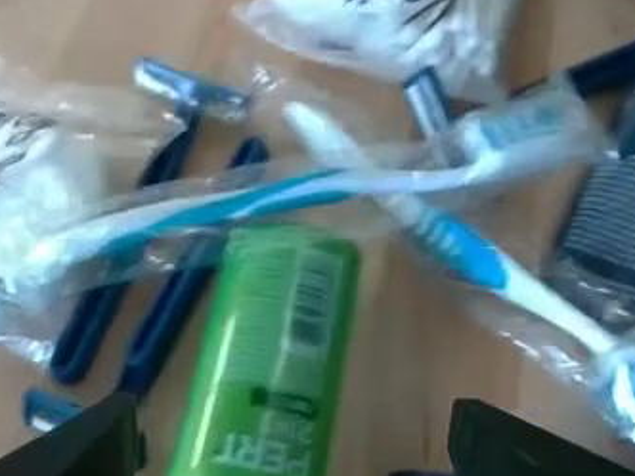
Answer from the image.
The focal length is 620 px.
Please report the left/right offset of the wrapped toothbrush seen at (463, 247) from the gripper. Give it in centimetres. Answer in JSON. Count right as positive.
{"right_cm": 5.6}
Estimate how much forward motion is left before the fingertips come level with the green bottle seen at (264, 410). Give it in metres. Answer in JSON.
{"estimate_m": 0.036}
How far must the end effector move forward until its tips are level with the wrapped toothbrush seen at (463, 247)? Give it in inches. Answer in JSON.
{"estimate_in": 3.3}
